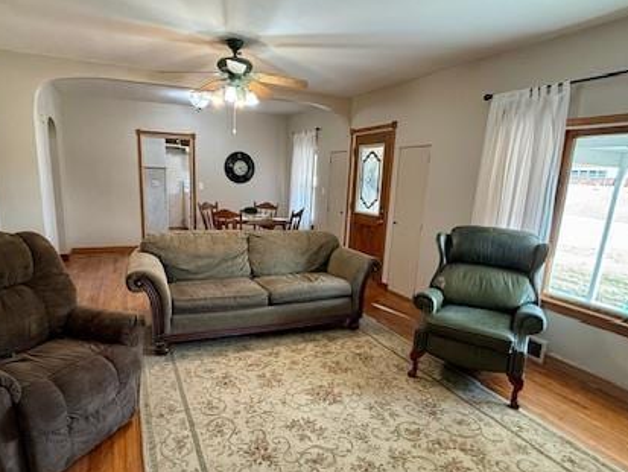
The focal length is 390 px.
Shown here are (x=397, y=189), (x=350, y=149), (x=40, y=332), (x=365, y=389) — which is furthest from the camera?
(x=350, y=149)

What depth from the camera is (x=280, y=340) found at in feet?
11.0

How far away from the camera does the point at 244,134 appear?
24.5 ft

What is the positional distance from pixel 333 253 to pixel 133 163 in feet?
14.6

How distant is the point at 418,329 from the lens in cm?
281

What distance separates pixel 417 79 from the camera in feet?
14.8

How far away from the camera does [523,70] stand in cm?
340

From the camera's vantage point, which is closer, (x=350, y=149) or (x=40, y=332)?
(x=40, y=332)

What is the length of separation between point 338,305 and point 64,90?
520cm

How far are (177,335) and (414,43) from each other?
3.08 m

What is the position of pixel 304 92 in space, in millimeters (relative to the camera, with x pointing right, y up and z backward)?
(-144, 1885, -5267)

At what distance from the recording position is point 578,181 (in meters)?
3.17

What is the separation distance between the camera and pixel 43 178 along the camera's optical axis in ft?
13.5

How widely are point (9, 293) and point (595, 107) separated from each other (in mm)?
4029

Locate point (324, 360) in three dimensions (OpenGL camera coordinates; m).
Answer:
(0.07, -1.00, -3.01)

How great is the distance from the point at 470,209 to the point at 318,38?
211 cm

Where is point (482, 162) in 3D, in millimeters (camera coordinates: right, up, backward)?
(1523, 653, -3638)

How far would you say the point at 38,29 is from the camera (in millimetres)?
3120

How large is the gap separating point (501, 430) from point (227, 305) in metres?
2.10

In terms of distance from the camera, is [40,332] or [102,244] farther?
[102,244]

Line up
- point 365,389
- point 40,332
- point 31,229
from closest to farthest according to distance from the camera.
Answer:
point 40,332, point 365,389, point 31,229

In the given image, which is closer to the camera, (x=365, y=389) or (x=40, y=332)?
(x=40, y=332)

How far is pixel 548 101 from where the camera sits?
317 cm
